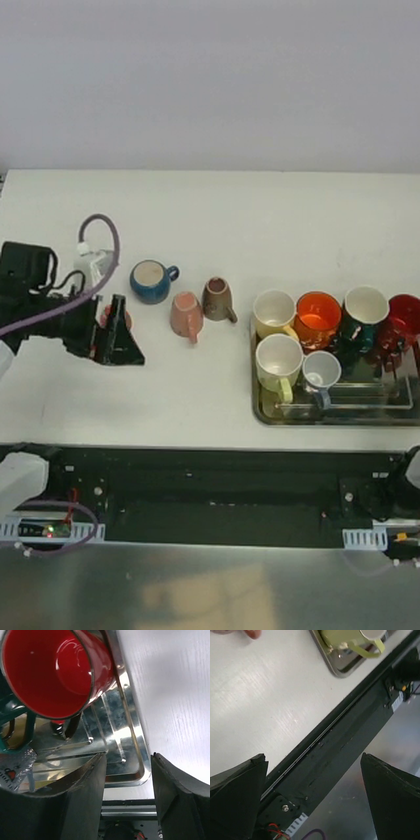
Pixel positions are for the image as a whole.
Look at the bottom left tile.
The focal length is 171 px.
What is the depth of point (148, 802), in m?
0.312
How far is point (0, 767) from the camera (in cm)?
23.8
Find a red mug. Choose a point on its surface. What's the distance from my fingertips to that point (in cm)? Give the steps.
Where the fingertips would meet: pixel (128, 757), depth ≈ 14.9 cm
Red mug: pixel (51, 671), depth ≈ 20.6 cm
Forward = object depth - fingertip depth = 20.6 - 14.9 = 5.7 cm
Right of the fingertips ≈ -9.4 cm
Down from the fingertips ≈ -9.7 cm
Total distance = √(forward² + right² + down²) = √(5.7² + (-9.4)² + (-9.7)²) = 14.7 cm
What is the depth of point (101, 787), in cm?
12.8
